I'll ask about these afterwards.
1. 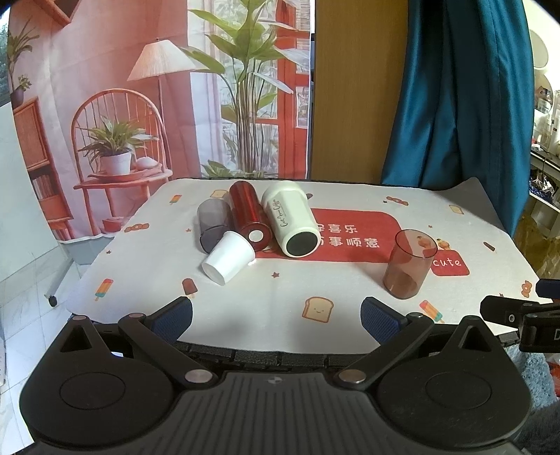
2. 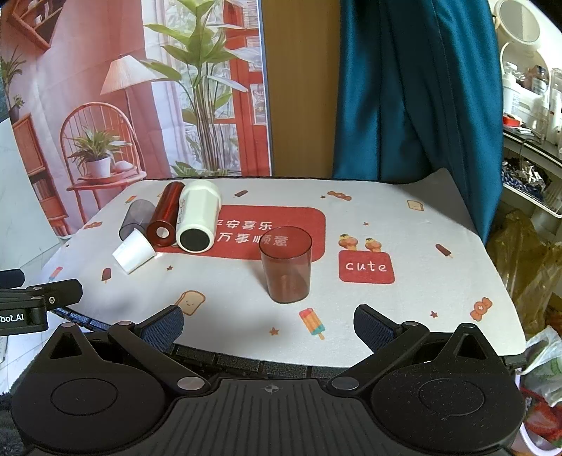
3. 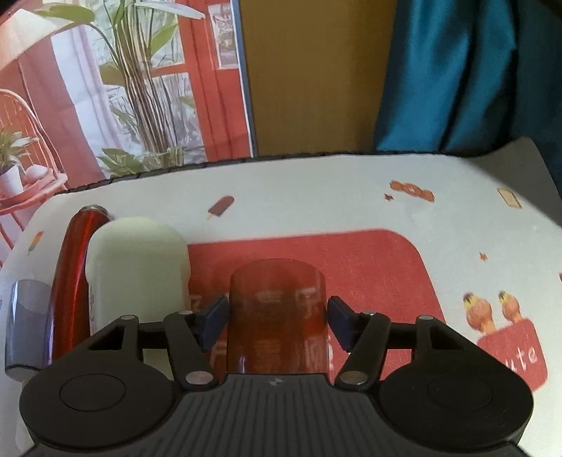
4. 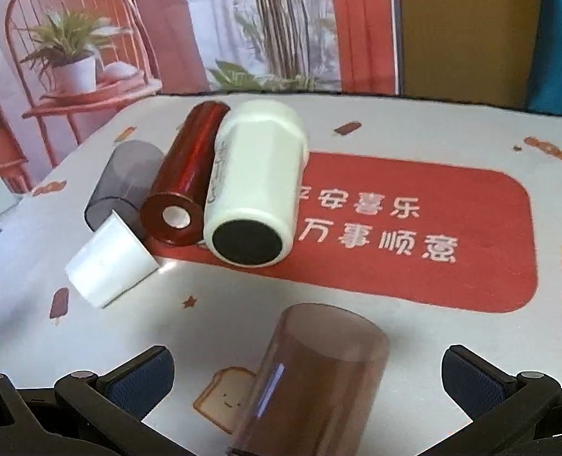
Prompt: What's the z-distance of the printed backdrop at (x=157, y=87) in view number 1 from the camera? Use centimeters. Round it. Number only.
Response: 69

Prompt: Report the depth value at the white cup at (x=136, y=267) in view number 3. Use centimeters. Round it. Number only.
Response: 15

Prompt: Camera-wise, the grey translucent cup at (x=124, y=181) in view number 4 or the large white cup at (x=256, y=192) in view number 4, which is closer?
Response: large white cup

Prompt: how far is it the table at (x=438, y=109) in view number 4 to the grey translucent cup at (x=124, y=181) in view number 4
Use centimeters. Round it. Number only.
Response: 38

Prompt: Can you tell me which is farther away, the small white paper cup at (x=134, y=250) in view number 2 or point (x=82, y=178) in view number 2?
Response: point (x=82, y=178) in view number 2

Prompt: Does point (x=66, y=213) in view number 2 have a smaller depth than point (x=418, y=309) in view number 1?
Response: nope

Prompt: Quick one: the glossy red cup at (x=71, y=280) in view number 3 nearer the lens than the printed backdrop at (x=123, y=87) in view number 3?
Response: yep

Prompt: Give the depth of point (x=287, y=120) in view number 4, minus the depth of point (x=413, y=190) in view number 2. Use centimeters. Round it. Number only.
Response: -24

